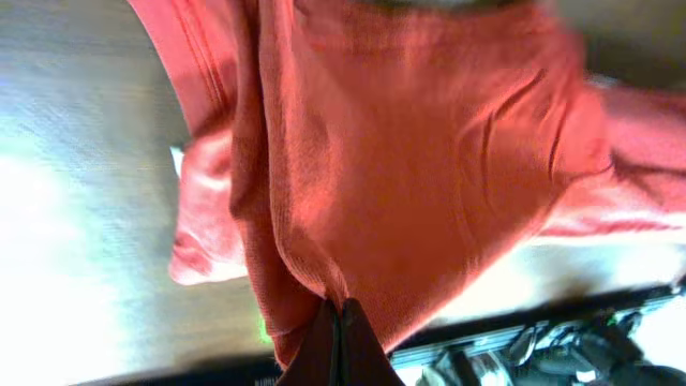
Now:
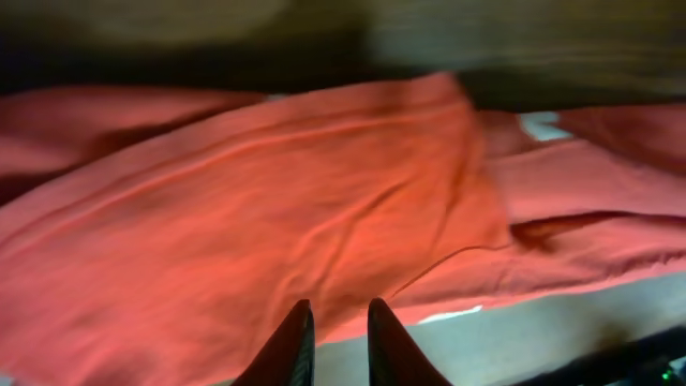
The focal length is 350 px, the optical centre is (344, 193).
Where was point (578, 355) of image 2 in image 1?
[548, 299]
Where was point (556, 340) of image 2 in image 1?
[538, 283]
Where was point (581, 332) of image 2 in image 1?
[557, 281]
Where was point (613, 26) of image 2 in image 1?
[657, 41]
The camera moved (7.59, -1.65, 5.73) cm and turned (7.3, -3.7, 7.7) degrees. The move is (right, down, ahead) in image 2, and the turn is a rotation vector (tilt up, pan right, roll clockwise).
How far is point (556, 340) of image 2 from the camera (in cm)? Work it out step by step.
In image 1: (538, 283)
Lens distortion: small
Without the rotation = (538, 283) rotated by (-7.3, 3.7, -7.7) degrees = (591, 306)
Parallax in x = 591 - 556 = 35 px
Pixels from centre = 591 - 344 = 247 px
Depth = (focal length * move right - pixels from centre * move ahead) / parallax = (350 * 7.59 - 247 * 5.73) / 35 = (2656.5 - 1415.31) / 35 = 1241.19 / 35 = 35.5 cm
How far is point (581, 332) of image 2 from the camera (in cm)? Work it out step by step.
In image 1: (557, 281)
Lens distortion: small
Without the rotation = (557, 281) rotated by (-7.3, 3.7, -7.7) degrees = (612, 301)
Parallax in x = 612 - 581 = 31 px
Pixels from centre = 612 - 344 = 268 px
Depth = (focal length * move right - pixels from centre * move ahead) / parallax = (350 * 7.59 - 268 * 5.73) / 31 = (2656.5 - 1535.64) / 31 = 1120.86 / 31 = 36.2 cm
